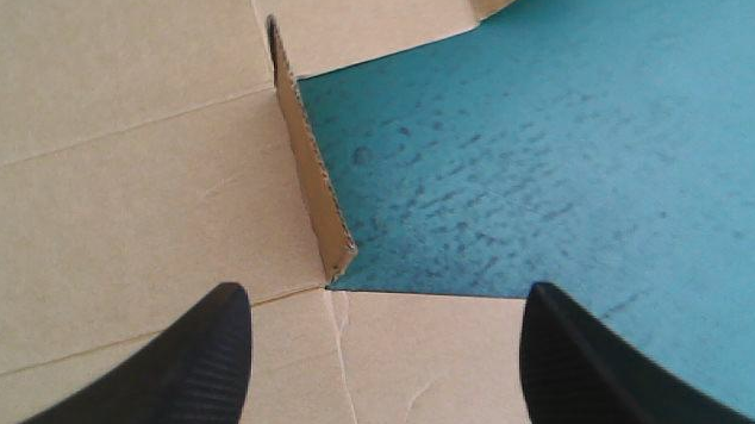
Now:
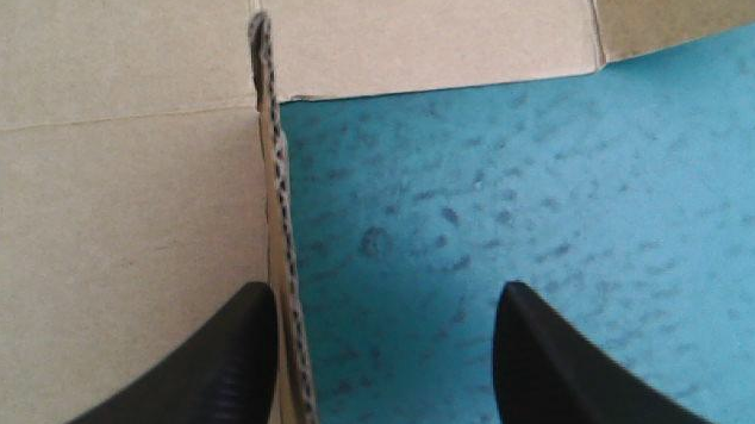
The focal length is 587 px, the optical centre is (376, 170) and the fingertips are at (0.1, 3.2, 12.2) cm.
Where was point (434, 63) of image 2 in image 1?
[376, 42]
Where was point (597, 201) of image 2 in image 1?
[490, 105]
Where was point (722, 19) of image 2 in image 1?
out of view
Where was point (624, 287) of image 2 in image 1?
[517, 153]
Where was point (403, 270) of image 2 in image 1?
[381, 169]
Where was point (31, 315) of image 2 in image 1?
[162, 234]
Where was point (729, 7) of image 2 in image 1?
out of view
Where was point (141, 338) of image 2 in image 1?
[231, 235]
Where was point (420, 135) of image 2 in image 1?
[377, 86]
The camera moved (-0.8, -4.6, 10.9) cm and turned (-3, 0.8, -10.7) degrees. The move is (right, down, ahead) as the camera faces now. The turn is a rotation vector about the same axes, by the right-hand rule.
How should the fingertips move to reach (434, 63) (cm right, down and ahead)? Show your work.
Same point in image 1: (376, 42)
Lens distortion: small
Corrected for the turn = (376, 42) rotated by (3, -0.8, 10.7) degrees = (395, 11)
Parallax in y = 11 - 63 = -52 px
Pixels from centre = 11 - 170 = -159 px
Depth = (focal length * move down - pixels from centre * move ahead) / parallax = (587 * (-4.6) - (-159) * 10.9) / (-52) = (-2700.2 - (-1733.1)) / (-52) = -967.1 / (-52) = 18.6 cm
Right of the camera = (x - centre x) * depth / focal length = (434 - 376) * 18.6 / 587 = 1.8 cm
Down from the camera = (y - centre y) * depth / focal length = (63 - 170) * 18.6 / 587 = -3.4 cm
From the fingertips = (right, down, depth) - fingertips = (1.8, -3.4, 18.6) - (0.1, 3.2, 12.2) = (1.7, -6.6, 6.4) cm
Is that point where the fingertips would close? no
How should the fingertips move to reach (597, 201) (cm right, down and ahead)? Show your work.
Same point in image 1: (490, 105)
Lens distortion: small
Corrected for the turn = (490, 105) rotated by (3, -0.8, 10.7) degrees = (495, 96)
Parallax in y = 96 - 201 = -105 px
Pixels from centre = 96 - 170 = -74 px
Depth = (focal length * move down - pixels from centre * move ahead) / parallax = (587 * (-4.6) - (-74) * 10.9) / (-105) = (-2700.2 - (-806.6)) / (-105) = -1893.6 / (-105) = 18.0 cm
Right of the camera = (x - centre x) * depth / focal length = (597 - 376) * 18.0 / 587 = 6.8 cm
Down from the camera = (y - centre y) * depth / focal length = (201 - 170) * 18.0 / 587 = 1.0 cm
From the fingertips = (right, down, depth) - fingertips = (6.8, 1.0, 18.0) - (0.1, 3.2, 12.2) = (6.7, -2.2, 5.8) cm
Is that point where the fingertips would close? no
